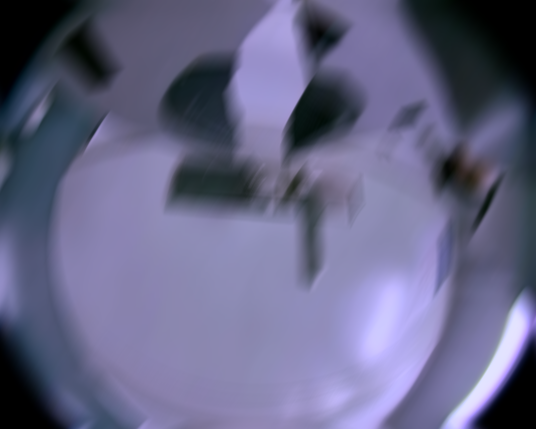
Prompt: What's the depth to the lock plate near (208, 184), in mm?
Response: The lock plate near (208, 184) sits about 197 millimetres away.

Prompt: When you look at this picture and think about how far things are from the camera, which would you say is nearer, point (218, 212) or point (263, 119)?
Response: Point (218, 212), by the look of it.

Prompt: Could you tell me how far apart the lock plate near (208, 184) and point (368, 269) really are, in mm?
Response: Straight line: 337 millimetres.

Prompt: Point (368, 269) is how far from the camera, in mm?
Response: Its depth is about 198 millimetres.

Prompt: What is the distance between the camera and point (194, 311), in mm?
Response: I'd estimate 162 millimetres.

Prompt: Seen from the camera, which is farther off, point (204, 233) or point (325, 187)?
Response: Point (325, 187), I'd say.

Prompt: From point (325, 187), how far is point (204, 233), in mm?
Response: Straight line: 222 millimetres.

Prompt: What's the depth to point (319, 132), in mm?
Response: 64 millimetres.

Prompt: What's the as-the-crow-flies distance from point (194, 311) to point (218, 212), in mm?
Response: That's roughly 170 millimetres.

